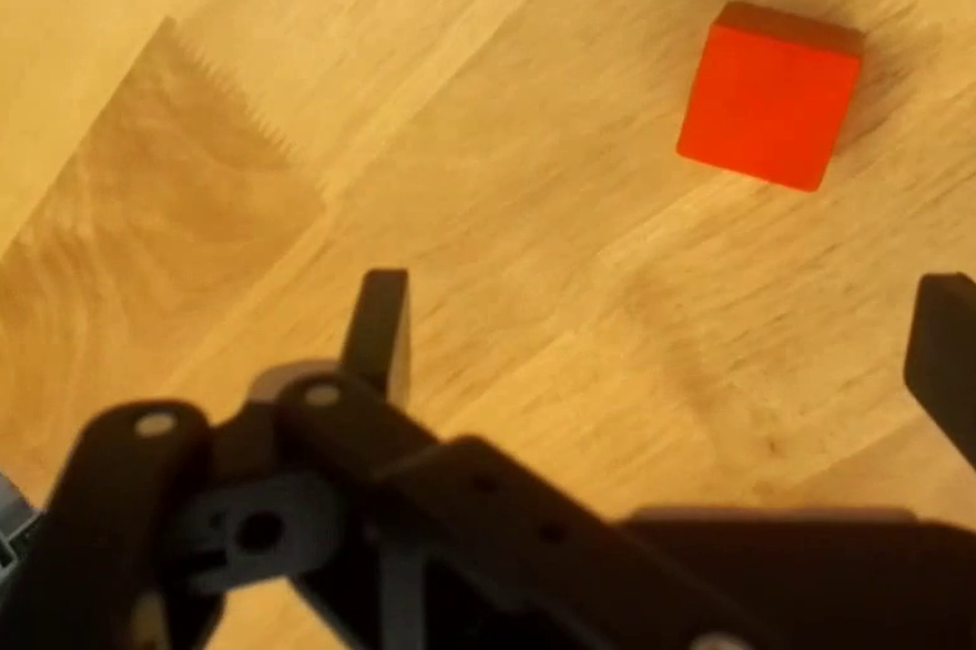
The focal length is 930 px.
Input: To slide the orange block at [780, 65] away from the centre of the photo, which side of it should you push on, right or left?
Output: left
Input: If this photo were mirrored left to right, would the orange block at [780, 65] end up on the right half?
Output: no
